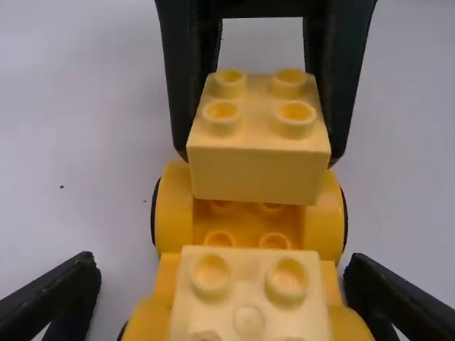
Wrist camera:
wrist-cam vertical offset from the tool axis to the pale block at (x=258, y=178) (centimetres; positive means down) = -3.6
left/right shift for the pale block at (x=258, y=178) (centimetres; use signs: + is right) = 0.9
the mounted block at (x=246, y=280) observed depth (centimetres) = 6.5
the mounted block at (x=246, y=280) offset from gripper (L/R) (centimetres; use signs: + is right) = 0.6
